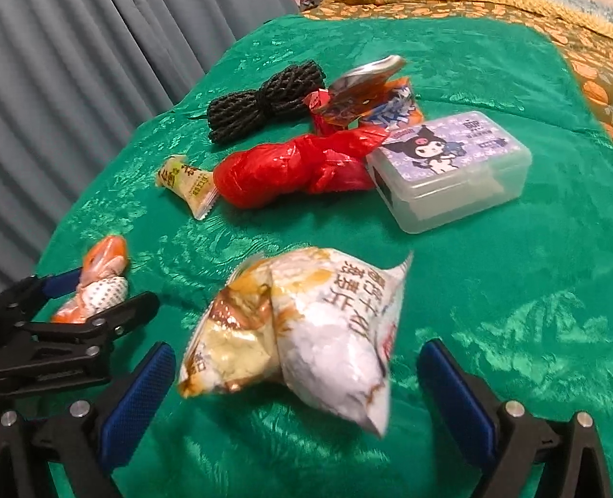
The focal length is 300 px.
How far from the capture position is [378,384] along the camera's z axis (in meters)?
0.070

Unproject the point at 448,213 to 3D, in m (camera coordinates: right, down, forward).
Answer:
(0.075, -0.019, 0.142)

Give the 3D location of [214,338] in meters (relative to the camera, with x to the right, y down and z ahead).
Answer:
(-0.030, 0.029, 0.091)

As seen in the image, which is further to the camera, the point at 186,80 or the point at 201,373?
the point at 186,80

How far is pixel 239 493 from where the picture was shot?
91 millimetres

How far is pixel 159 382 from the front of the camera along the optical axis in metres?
0.088

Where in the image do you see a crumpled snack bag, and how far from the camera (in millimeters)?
[300, 332], 79 millimeters

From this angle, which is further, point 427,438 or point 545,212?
point 545,212

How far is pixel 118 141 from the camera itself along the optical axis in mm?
1060

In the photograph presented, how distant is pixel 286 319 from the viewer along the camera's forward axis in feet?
0.270

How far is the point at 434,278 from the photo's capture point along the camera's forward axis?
131mm

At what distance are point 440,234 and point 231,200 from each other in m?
0.128

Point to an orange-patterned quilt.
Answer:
(607, 68)

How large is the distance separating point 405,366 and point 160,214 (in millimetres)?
229

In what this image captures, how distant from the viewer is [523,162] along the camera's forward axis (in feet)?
0.413

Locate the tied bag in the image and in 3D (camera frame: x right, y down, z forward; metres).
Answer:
(95, 284), at (-0.146, 0.023, 0.168)

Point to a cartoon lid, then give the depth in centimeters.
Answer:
(448, 169), 13.0 centimeters

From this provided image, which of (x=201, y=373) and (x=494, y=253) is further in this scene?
(x=494, y=253)

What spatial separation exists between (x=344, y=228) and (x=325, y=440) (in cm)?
11.1

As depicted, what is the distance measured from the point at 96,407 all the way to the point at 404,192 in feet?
0.482

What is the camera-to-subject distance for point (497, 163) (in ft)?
0.415
